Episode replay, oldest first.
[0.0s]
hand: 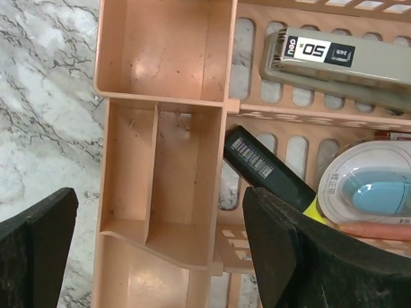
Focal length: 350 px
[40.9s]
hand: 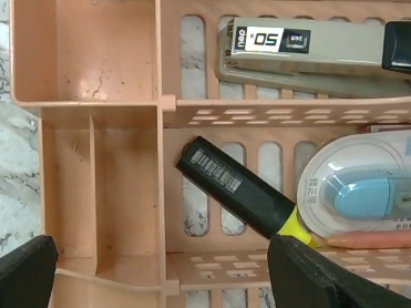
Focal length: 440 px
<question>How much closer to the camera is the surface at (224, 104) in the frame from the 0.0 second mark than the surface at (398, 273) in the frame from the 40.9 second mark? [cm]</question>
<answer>4 cm</answer>
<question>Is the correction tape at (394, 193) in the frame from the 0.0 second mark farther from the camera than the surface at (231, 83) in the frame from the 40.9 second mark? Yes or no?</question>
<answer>no</answer>
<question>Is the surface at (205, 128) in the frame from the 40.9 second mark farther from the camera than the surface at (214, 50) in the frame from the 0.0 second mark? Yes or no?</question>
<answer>yes</answer>
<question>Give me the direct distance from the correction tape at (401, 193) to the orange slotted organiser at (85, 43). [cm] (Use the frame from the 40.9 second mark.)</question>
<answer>21 cm</answer>
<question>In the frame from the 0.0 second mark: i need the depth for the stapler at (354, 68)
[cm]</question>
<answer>22 cm</answer>
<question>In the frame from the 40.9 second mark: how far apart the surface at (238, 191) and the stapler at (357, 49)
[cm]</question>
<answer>10 cm</answer>
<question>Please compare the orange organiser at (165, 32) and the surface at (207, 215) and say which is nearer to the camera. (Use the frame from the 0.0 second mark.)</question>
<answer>the surface at (207, 215)</answer>
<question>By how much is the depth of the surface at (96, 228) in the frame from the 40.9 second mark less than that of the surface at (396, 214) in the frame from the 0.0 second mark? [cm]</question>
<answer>4 cm</answer>
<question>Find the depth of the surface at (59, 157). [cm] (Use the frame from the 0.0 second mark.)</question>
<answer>24 cm</answer>
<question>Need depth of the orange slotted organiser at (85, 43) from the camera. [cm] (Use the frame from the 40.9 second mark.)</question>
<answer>27 cm</answer>
